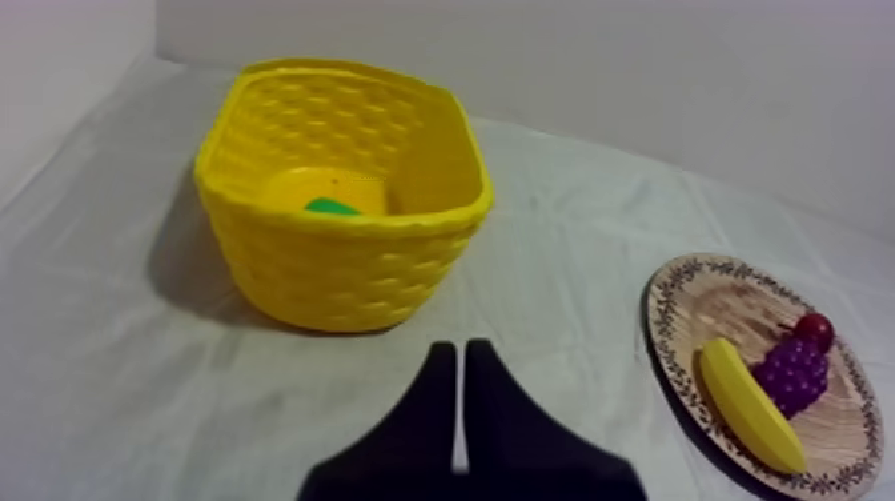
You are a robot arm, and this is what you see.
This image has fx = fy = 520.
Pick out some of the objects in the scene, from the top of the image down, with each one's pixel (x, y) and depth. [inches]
green object: [324, 204]; 15.2 in
yellow basket: [365, 272]; 12.1 in
brown wooden plate: [693, 300]; 19.0 in
red toy cherry: [815, 328]; 17.3 in
purple toy grapes: [793, 373]; 14.5 in
yellow toy banana: [747, 411]; 13.3 in

